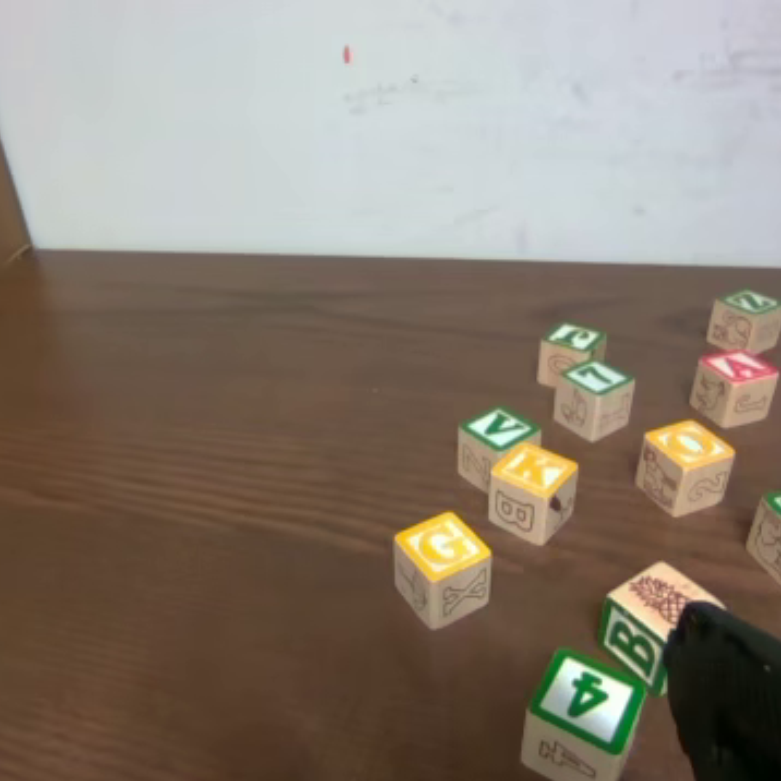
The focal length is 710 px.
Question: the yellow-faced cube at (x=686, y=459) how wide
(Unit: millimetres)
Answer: 44 millimetres

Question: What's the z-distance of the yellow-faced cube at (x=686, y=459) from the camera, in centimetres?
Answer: 32.2 centimetres

